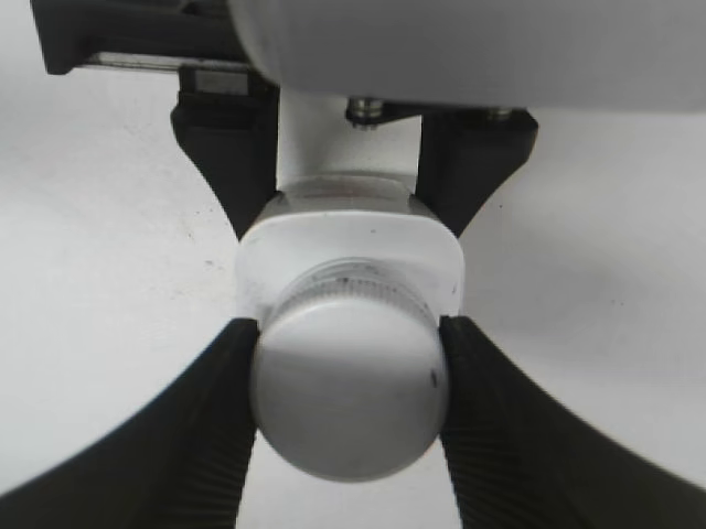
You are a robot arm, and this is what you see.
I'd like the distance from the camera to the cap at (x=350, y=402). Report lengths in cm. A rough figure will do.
Roughly 10cm from the viewpoint.
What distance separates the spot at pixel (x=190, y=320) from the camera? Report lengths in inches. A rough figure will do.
The camera is 9in from the spot at pixel (x=190, y=320).
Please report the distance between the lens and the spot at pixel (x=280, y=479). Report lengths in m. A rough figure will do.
Roughly 0.24m from the viewpoint.
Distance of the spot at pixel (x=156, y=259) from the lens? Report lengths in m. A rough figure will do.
Maybe 0.23m.
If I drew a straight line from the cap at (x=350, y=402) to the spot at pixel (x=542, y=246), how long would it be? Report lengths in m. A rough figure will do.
About 0.15m apart.
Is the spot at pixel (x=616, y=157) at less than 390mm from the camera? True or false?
True
